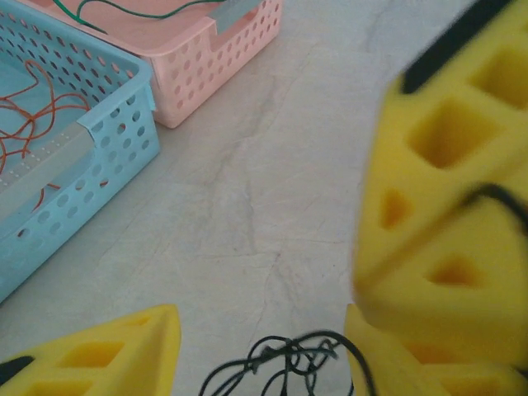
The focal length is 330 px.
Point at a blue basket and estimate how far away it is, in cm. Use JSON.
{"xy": [94, 150], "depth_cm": 20.8}
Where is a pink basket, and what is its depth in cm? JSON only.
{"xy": [195, 49], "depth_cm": 25.6}
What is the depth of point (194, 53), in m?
0.257
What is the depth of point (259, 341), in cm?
20.2
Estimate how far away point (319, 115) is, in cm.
31.0
